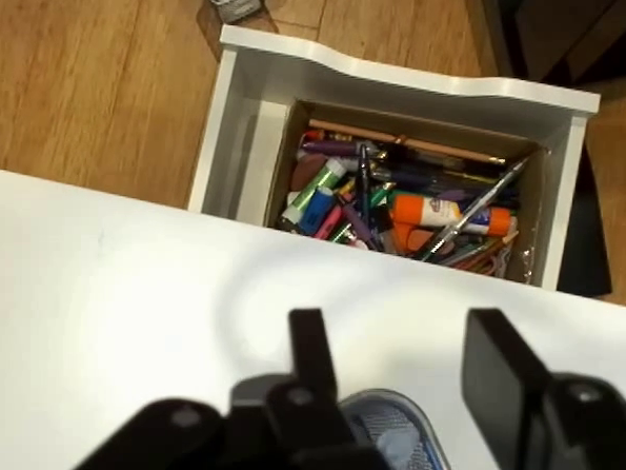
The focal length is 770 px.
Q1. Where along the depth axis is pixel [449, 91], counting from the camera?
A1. approx. 69.4 cm

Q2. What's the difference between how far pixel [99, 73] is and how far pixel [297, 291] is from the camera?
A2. approx. 79.3 cm

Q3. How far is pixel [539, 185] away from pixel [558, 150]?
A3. approx. 3.4 cm

